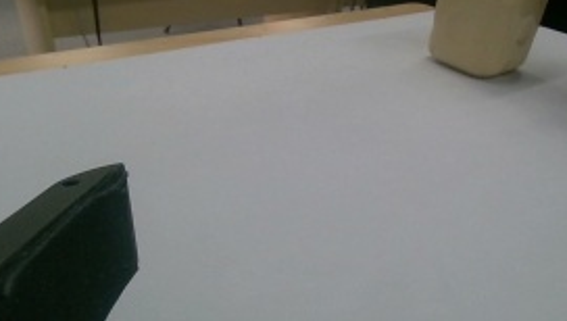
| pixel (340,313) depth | 195 mm |
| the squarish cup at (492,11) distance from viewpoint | 403 mm |
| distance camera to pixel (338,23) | 622 mm |
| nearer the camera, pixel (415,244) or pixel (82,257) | pixel (82,257) |
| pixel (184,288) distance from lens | 203 mm |
